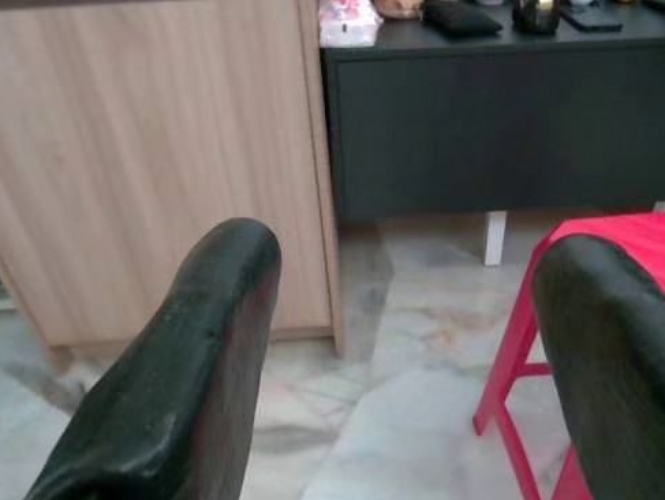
the spot at (149, 254) depth:
38.3in
the spot at (634, 325) depth:
2.8in
the spot at (490, 403) depth:
35.4in
the spot at (281, 439) depth:
39.1in
the spot at (27, 44) depth:
29.9in
the spot at (216, 200) depth:
35.9in
est. distance the spot at (281, 439) to the spot at (634, 325):
38.7in
